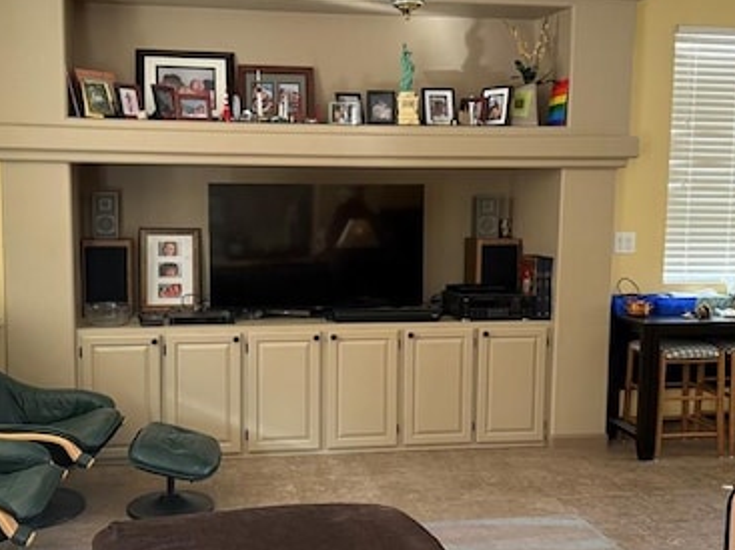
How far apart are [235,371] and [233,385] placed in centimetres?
8

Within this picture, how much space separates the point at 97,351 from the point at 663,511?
2.97m

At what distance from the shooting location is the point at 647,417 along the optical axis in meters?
4.86

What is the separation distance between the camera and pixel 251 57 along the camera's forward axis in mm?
5044

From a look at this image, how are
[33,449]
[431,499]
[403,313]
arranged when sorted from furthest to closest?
[403,313], [431,499], [33,449]

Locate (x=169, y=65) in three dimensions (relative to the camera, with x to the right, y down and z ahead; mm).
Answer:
(-1120, -1185, 4832)

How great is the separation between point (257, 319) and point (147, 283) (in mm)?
679

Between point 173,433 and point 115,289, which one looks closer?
point 173,433

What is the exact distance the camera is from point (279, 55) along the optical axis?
5.09m

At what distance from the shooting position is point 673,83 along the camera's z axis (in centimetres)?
529

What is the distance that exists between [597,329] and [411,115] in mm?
1673

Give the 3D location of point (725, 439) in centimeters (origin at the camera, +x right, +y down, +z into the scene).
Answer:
(207, 95, 510)

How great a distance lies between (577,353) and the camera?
16.9ft

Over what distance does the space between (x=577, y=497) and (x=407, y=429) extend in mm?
1068

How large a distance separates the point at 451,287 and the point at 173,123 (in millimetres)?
1935

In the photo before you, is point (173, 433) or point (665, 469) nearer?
point (173, 433)

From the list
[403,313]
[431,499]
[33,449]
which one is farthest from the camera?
[403,313]

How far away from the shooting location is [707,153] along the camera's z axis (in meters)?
5.42

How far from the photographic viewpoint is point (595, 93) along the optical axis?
5.04m

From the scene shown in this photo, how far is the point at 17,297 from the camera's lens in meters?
4.48

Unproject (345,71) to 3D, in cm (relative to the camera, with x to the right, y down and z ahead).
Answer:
(-14, -122, 519)

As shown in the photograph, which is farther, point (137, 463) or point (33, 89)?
point (33, 89)

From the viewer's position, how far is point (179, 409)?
467cm
